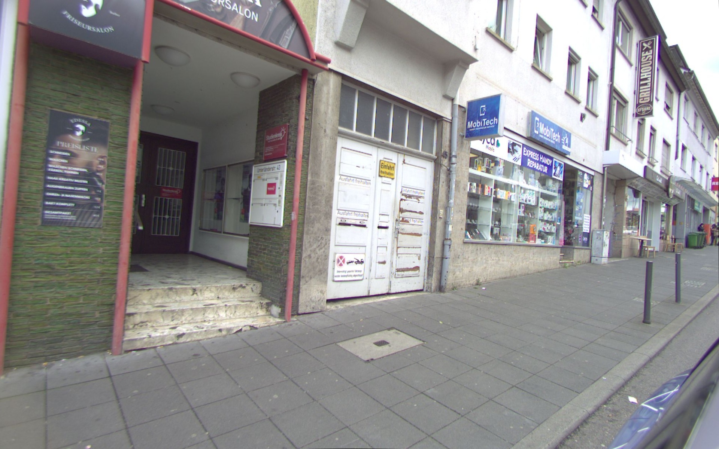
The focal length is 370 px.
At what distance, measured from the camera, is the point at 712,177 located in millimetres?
29180

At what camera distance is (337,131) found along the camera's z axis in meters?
5.09

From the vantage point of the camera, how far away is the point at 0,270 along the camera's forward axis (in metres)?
2.93

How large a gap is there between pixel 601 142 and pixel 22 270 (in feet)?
47.2

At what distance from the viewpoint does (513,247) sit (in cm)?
843

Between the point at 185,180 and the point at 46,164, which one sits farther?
the point at 185,180

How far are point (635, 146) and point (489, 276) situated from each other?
11555 mm

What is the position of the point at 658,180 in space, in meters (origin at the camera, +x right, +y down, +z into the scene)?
(12.53, -1.58, 15.32)

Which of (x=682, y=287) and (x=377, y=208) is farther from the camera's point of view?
(x=682, y=287)

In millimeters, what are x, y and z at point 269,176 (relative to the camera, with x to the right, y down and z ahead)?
(-1135, -572, 4981)

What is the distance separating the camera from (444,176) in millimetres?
6691

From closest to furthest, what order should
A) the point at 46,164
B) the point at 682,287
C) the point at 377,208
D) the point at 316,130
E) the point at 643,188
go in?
the point at 46,164
the point at 316,130
the point at 377,208
the point at 682,287
the point at 643,188

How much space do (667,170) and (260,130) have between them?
21.6 m

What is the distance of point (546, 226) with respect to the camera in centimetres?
969

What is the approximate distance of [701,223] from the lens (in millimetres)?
26934

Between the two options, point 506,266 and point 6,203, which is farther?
point 506,266

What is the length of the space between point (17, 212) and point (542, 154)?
992cm

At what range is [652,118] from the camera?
16340 millimetres

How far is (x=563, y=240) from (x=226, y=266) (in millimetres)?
10125

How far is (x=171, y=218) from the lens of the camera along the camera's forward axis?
775 centimetres

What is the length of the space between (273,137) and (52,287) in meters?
2.81

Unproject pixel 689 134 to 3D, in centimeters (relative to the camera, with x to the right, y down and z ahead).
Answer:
(1986, -492, 2206)

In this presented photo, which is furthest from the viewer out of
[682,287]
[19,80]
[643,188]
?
[643,188]
